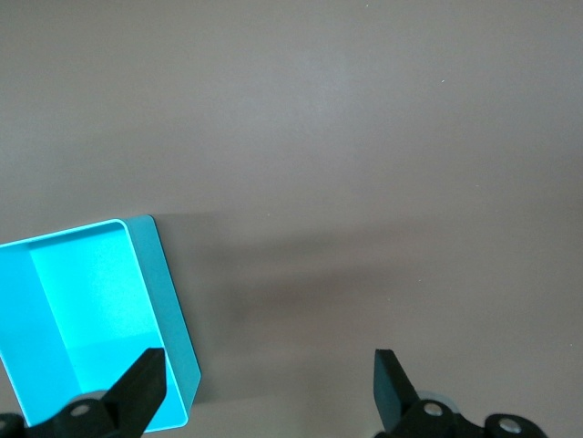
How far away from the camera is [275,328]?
1.949 ft

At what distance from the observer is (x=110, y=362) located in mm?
612

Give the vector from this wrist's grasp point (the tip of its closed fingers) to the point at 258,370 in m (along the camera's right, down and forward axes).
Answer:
(-0.052, 0.194, 0.446)

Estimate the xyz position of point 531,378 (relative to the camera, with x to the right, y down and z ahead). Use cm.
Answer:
(40.4, 26.4, 59.7)

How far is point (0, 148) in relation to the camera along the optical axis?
551 mm

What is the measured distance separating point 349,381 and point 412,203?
32.4 cm

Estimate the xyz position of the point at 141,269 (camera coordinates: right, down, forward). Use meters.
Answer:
(-0.209, 0.064, 0.481)

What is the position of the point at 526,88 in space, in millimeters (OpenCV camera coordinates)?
(338, -196, 510)

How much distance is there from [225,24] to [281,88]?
0.12 m

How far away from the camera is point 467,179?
53.7cm

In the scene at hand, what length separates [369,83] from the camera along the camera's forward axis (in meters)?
0.52

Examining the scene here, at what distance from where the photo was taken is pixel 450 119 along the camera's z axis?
1.711ft

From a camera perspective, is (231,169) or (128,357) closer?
(231,169)

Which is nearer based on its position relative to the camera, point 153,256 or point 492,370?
point 153,256

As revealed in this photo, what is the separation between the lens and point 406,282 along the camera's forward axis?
0.57m

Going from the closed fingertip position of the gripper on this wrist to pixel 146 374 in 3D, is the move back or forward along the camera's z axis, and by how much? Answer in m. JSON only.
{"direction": "back", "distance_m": 0.034}

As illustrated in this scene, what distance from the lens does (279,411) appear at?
2.050 ft

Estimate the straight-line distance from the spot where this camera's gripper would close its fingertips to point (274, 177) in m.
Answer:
0.41

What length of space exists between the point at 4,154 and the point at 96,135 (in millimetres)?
154

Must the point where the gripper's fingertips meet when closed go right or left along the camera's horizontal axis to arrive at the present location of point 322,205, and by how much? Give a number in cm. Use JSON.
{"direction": "right", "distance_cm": 5.5}

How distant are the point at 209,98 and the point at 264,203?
7.01 inches

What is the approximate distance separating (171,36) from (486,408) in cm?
79.4

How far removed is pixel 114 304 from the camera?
59.2 cm

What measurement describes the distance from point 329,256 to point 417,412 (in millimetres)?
464
